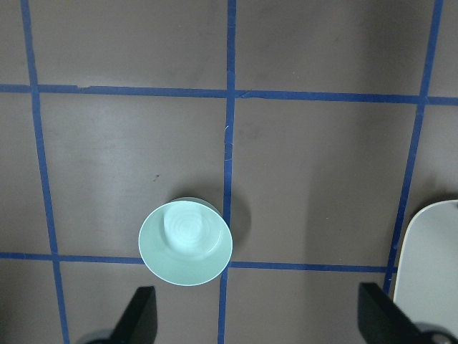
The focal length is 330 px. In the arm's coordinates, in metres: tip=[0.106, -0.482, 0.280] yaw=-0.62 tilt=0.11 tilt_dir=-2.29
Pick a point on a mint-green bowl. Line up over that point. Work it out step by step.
Mint-green bowl: at (184, 238)
Spot straight below the gripper: (243, 169)
Offset right in the image ≈ -0.084 m
Offset up in the image ≈ -0.101 m
Image right, in the arm's axes = (cos(yaw), sin(yaw)) = (cos(-0.62), sin(-0.62)) = (0.814, -0.581)
Image up, in the arm's axes = (-sin(yaw), cos(yaw)) = (0.581, 0.814)
Move = offset right × image right + offset up × image up = -0.084 × (0.814, -0.581) + (-0.101) × (0.581, 0.814) = (-0.127, -0.033) m
New position = tip + move = (0.106, -0.482) + (-0.127, -0.033) = (-0.021, -0.515) m
Distance to move = √((-0.127)² + (-0.033)²) = 0.131 m
Already lined up (within 0.02 m)? 0.131 ≥ 0.02, so no
